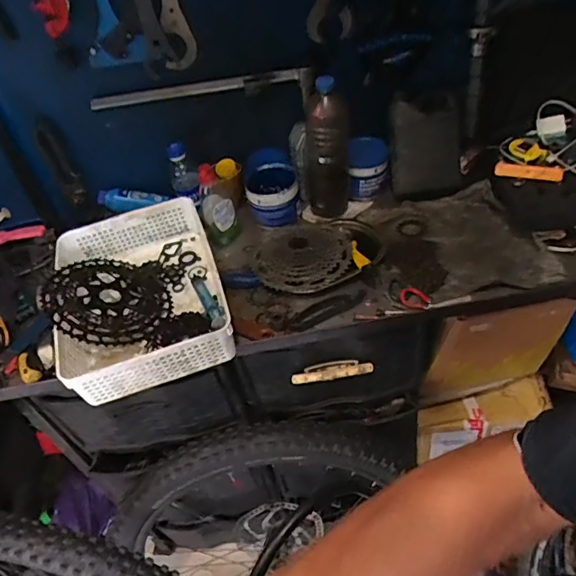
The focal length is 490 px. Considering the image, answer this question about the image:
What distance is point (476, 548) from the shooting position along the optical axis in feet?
1.085

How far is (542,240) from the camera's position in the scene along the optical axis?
32.94 inches

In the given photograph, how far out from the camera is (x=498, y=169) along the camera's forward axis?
2.891 ft

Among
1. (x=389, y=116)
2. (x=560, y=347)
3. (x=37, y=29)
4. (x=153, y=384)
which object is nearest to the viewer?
(x=153, y=384)

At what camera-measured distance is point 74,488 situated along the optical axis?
130.1 centimetres

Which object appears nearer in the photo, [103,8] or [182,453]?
[103,8]

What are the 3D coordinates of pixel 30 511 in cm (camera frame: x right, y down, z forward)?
(-66.5, 57.8, 126.6)

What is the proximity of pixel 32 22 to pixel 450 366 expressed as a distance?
0.951 meters

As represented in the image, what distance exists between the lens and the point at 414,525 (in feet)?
1.085

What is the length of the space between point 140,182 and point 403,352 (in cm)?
63.0

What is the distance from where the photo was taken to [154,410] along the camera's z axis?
86.1 centimetres

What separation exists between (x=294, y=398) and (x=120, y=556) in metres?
0.382

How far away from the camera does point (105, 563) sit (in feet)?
2.513

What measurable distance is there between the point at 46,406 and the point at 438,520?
0.728 metres

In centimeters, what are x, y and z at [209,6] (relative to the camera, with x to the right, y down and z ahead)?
(-16.1, -57.2, 99.7)

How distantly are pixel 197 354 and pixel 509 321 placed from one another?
1.875 ft

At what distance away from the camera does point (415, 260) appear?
865 millimetres

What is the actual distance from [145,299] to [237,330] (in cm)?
16.2

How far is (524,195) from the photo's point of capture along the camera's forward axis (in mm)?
874

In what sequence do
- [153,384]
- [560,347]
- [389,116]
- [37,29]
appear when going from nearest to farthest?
[153,384]
[37,29]
[389,116]
[560,347]

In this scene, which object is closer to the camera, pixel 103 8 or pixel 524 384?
pixel 103 8

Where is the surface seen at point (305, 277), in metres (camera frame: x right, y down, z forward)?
(0.029, -0.018, 0.821)
